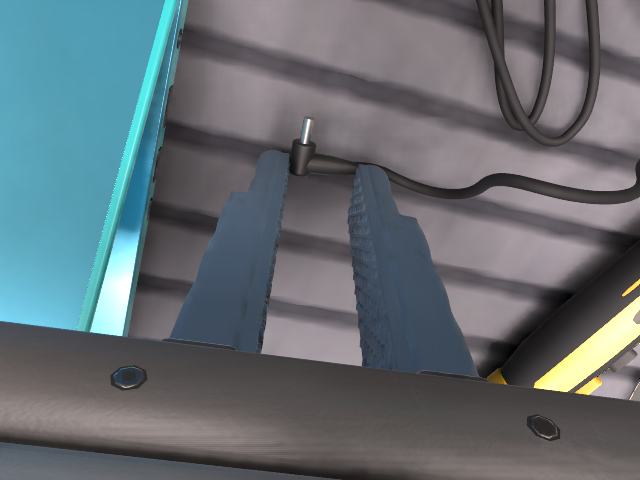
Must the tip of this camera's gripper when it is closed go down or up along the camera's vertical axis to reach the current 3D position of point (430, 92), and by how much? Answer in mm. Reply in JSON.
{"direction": "up", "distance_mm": 39}

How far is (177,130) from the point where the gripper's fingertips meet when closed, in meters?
0.063

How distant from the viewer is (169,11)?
0.154 m

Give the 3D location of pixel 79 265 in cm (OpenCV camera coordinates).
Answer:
(-6.5, 0.7, 14.1)

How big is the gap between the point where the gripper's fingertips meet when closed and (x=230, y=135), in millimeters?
43

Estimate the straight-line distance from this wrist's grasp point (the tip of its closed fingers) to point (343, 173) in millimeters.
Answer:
12

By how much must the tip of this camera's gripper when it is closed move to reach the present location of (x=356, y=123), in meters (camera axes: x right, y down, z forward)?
(0.015, -0.027, 0.008)

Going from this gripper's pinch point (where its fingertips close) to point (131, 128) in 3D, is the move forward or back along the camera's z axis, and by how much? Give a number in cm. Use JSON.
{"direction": "back", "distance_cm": 6.0}

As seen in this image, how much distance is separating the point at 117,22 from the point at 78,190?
5.0 centimetres

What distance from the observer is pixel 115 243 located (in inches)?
8.04

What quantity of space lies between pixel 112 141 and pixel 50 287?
0.043 metres

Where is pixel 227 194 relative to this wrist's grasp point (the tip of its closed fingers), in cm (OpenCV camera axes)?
(-3.9, 0.2, 1.7)

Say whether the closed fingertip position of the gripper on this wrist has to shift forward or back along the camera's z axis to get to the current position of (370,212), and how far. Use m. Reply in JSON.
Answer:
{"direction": "back", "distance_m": 0.045}

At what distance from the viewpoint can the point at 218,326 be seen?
0.100 m

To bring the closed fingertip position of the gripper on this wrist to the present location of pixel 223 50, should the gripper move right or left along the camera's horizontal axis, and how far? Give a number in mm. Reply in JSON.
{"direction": "left", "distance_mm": 37}

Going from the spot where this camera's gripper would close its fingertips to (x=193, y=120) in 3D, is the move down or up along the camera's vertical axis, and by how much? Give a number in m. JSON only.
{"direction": "up", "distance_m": 0.026}

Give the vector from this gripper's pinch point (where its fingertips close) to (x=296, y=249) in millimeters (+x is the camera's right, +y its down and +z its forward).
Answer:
(-11, 25, 33)

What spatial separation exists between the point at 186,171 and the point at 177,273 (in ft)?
0.163

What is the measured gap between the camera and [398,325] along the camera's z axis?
11.1 cm

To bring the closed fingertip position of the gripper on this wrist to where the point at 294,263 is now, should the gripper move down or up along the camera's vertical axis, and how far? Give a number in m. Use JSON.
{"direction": "down", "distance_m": 0.032}
